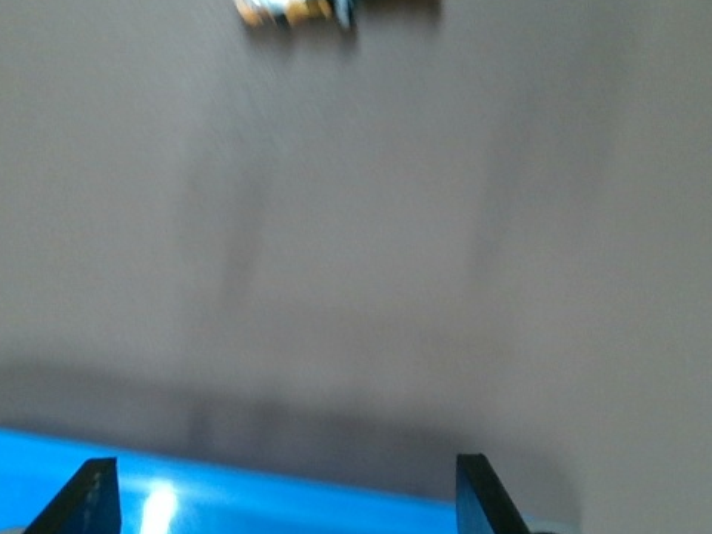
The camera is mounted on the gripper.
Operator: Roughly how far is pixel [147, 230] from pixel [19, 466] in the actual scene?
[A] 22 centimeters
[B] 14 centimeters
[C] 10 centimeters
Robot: [C]
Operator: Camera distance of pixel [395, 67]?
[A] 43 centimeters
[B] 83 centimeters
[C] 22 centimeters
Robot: [C]
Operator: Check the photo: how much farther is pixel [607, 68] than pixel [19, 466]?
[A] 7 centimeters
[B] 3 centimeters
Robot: [B]
